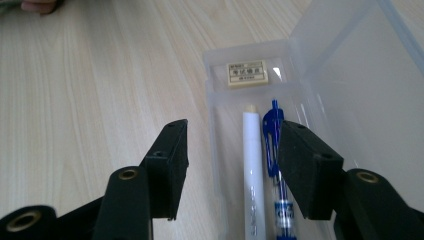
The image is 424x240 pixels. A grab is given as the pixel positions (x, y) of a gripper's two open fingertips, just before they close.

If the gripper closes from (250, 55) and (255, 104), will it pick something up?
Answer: Yes

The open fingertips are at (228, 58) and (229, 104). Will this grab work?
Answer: Yes

